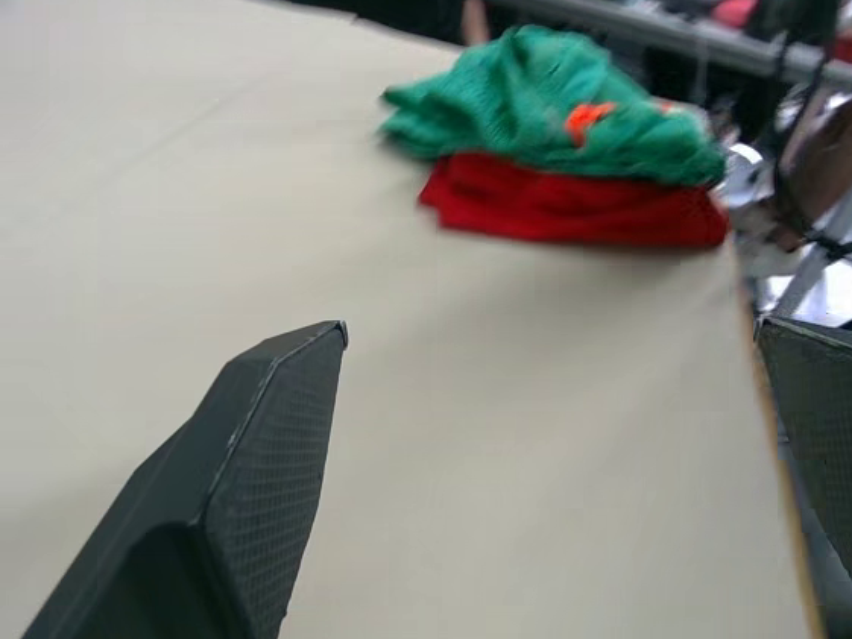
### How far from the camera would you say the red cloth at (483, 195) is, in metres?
0.363 m

